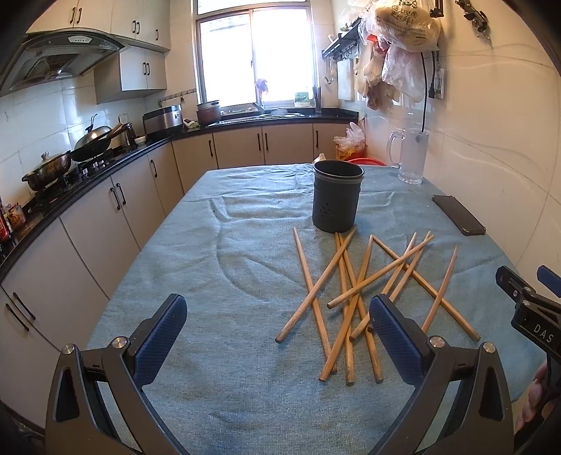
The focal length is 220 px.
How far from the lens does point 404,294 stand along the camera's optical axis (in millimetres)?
227

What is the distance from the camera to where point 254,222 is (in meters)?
0.383

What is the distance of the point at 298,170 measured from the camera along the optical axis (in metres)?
0.597

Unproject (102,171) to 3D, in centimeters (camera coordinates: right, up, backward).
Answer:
(-87.5, 30.8, -77.4)

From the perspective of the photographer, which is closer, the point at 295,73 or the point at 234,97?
the point at 295,73

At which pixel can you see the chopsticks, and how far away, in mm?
(349, 292), 216 mm

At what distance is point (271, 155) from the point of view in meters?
1.515

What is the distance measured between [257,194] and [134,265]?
11.89 inches

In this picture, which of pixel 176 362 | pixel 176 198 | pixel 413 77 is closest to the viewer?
pixel 176 362

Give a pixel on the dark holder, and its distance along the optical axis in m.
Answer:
(337, 200), 0.308 m

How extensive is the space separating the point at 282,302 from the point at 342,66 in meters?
1.841

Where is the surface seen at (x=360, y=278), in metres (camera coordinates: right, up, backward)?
(0.101, -0.056, -0.251)

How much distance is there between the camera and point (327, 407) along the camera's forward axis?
5.24 inches

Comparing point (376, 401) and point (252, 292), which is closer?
point (376, 401)

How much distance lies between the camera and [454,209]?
0.374 m

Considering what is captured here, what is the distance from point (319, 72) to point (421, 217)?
184.2 centimetres

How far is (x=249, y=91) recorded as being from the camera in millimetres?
1751

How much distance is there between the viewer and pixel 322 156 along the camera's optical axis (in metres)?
0.919

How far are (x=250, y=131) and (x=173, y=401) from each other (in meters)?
1.552
